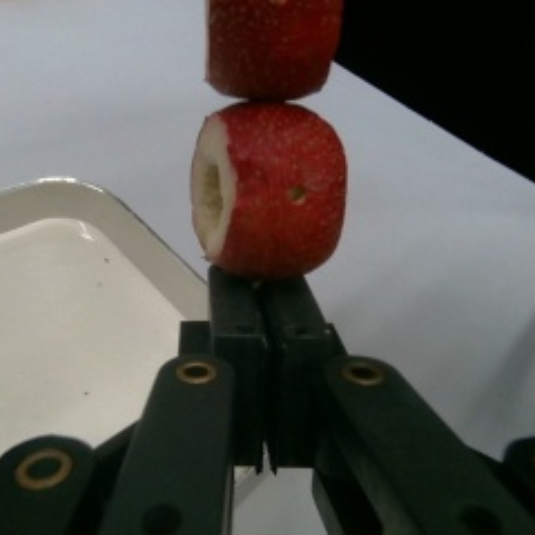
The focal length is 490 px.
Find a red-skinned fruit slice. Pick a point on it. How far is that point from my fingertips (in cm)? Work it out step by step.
Where the fingertips would meet: pixel (242, 299), depth: about 11.4 cm
Red-skinned fruit slice: pixel (268, 166), depth: about 8.6 cm
Forward = object depth - fingertip depth = 8.6 - 11.4 = -2.8 cm
Right of the fingertips: about 0.2 cm
Down from the fingertips: about -2.6 cm
Straight-line distance = sqrt(forward^2 + right^2 + down^2) = sqrt((-2.8)^2 + 0.2^2 + (-2.6)^2) = 3.8 cm
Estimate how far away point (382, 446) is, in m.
0.057
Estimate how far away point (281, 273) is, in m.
0.095
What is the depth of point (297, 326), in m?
0.083
